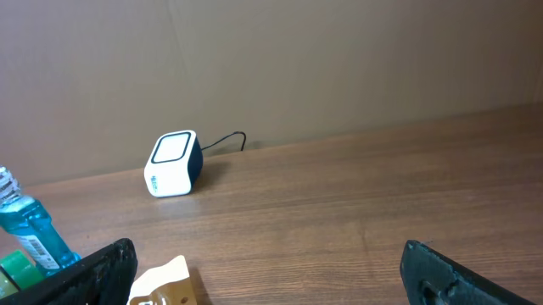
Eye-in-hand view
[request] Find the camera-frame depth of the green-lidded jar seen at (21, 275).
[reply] approximately 326mm
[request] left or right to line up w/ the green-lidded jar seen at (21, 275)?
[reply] left
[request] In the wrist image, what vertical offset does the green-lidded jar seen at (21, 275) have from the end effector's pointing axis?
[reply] 199mm down
